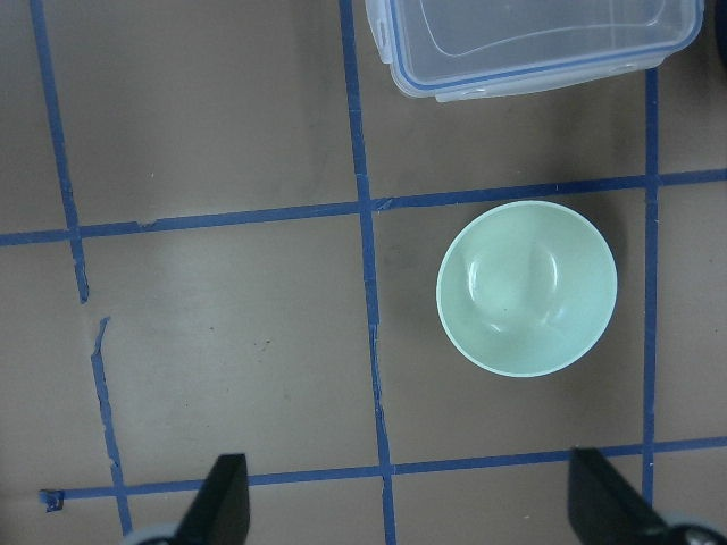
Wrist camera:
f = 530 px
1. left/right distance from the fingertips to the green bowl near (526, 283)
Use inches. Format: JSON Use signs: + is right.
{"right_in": 4.8}
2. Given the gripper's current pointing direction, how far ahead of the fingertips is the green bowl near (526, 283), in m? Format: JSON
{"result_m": 0.292}
